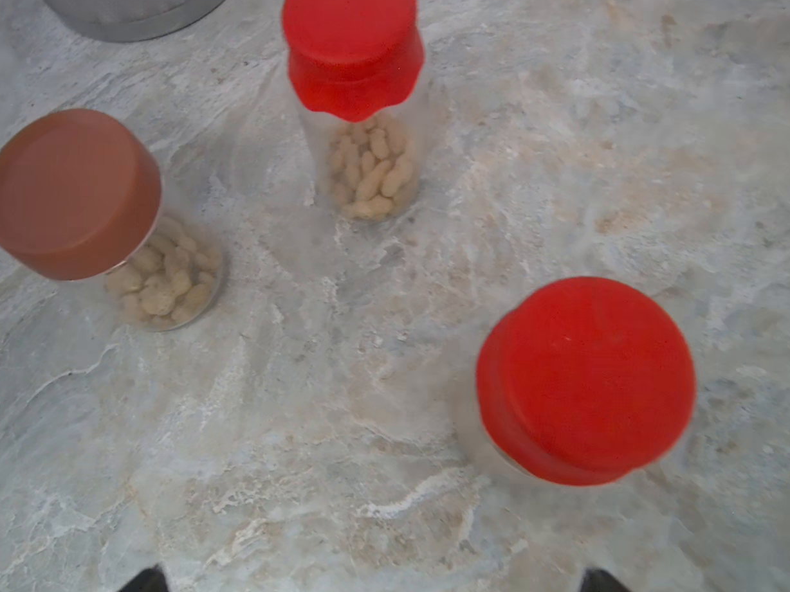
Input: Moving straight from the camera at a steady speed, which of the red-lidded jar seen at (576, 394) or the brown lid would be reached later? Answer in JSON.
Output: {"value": "the brown lid"}
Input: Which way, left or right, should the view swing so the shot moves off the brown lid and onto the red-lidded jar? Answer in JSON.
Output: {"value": "right"}
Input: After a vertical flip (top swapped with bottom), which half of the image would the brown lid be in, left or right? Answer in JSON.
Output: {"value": "left"}
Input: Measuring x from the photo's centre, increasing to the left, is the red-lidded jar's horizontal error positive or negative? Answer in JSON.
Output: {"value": "negative"}
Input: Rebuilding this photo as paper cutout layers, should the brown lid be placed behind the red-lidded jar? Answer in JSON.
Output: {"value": "yes"}
